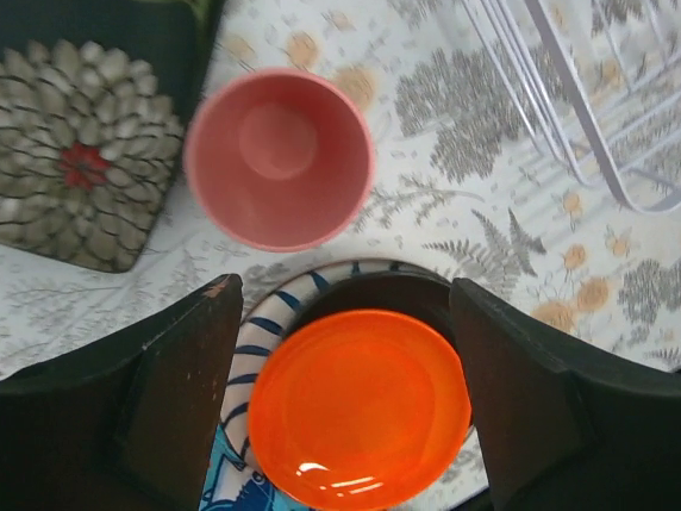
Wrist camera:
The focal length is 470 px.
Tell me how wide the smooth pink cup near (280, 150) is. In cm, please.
7.7 cm
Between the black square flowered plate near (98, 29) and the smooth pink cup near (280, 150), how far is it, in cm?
12.0 cm
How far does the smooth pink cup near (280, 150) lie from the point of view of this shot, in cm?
29.7 cm
